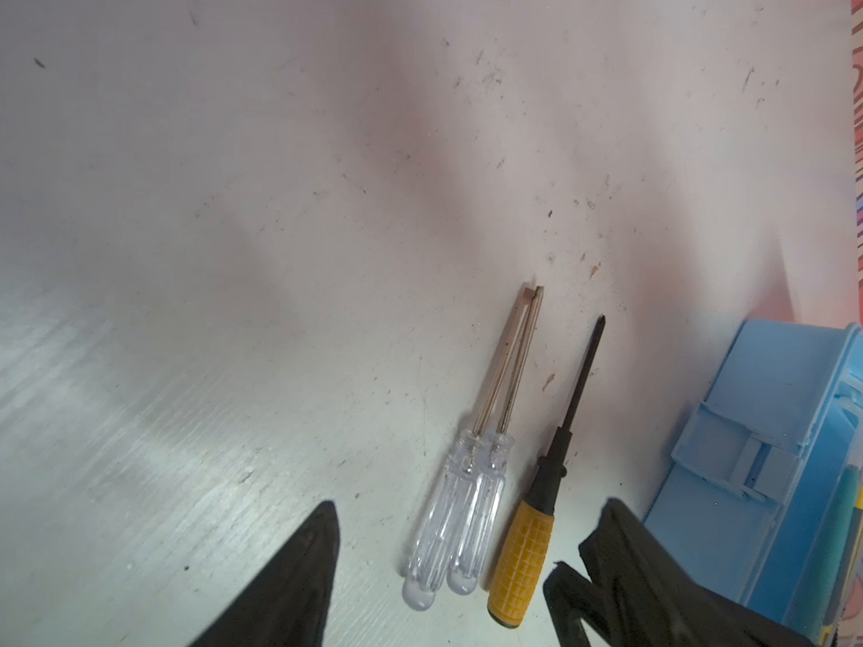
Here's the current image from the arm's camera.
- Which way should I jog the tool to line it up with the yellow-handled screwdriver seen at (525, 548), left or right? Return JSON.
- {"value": "right"}
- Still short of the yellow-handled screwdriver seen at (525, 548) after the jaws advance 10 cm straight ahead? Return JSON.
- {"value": false}
